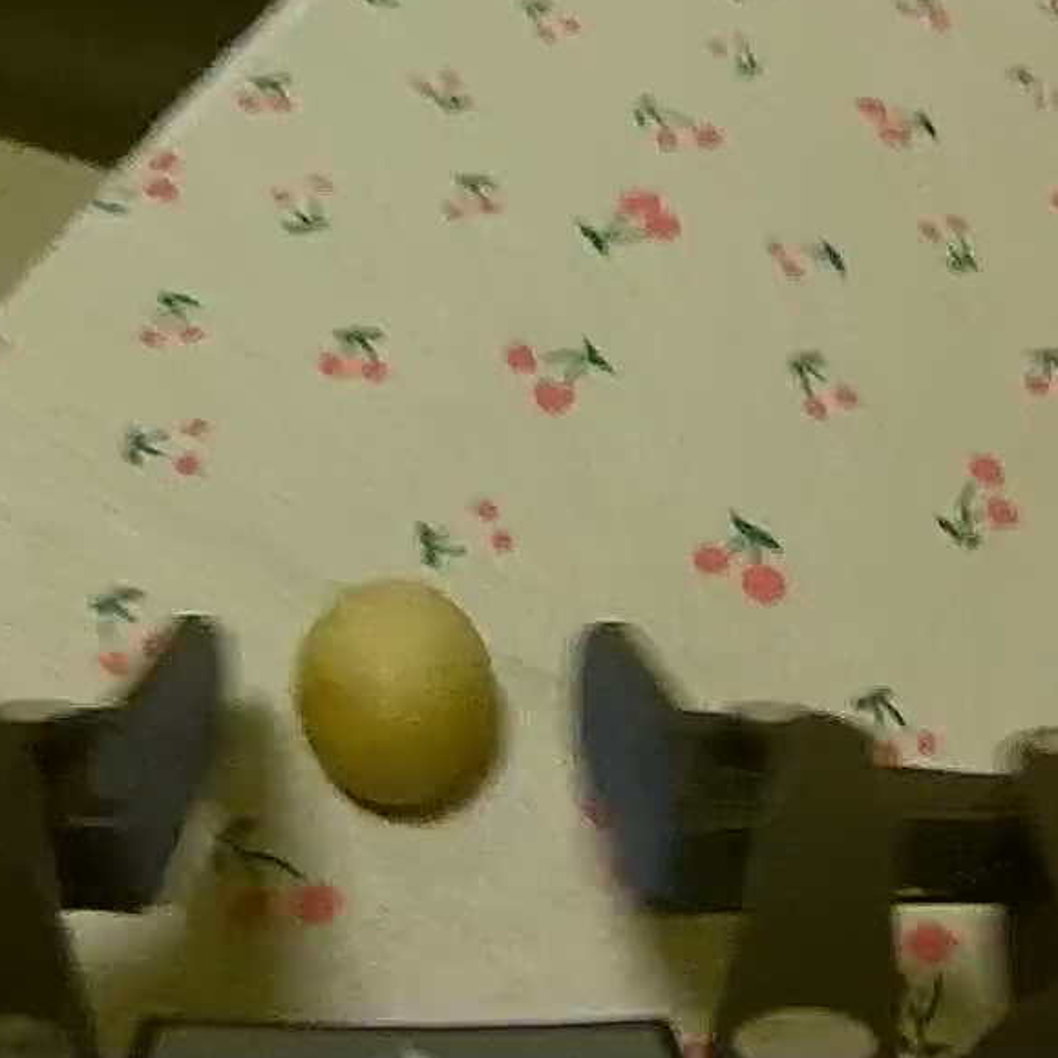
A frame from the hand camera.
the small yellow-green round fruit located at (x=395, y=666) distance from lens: 0.161 m
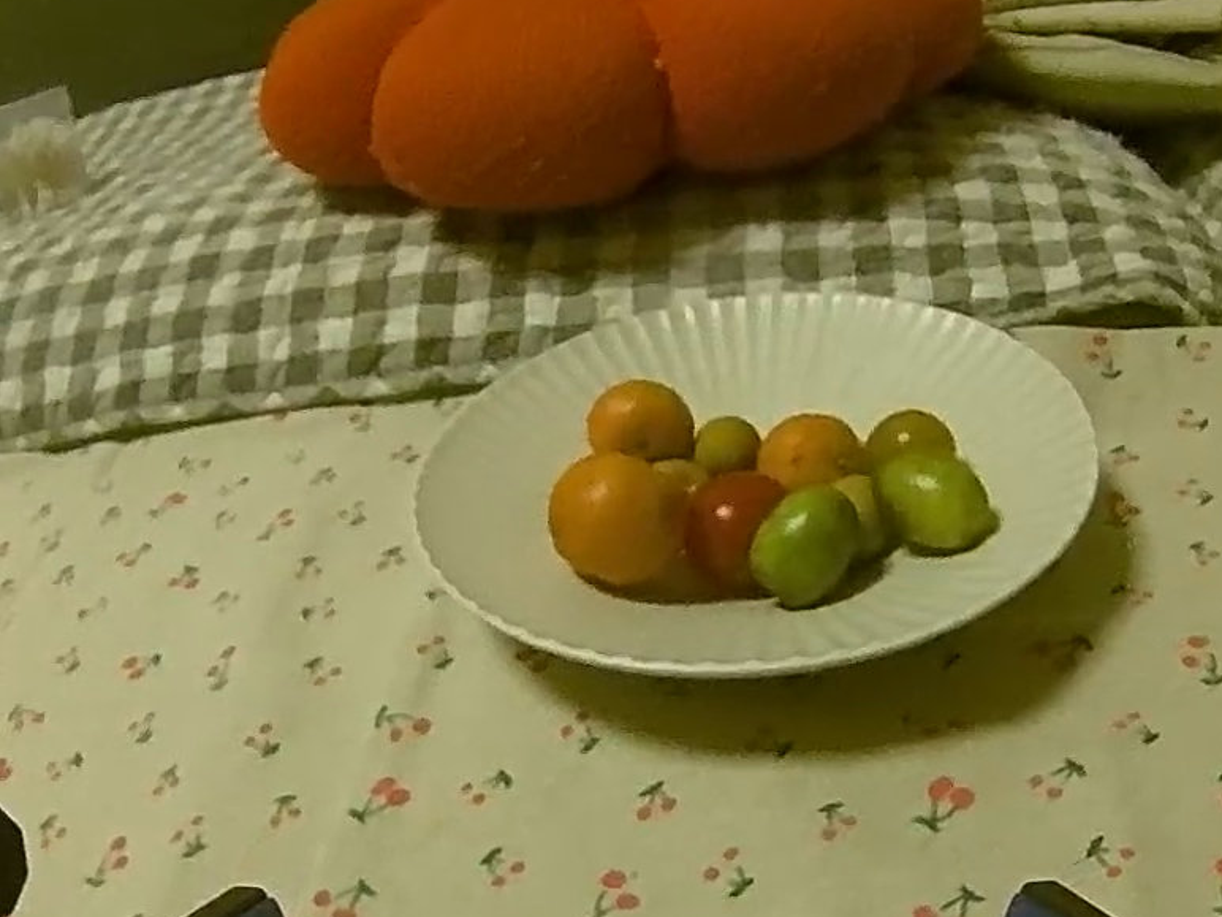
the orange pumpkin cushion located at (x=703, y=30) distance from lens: 0.442 m
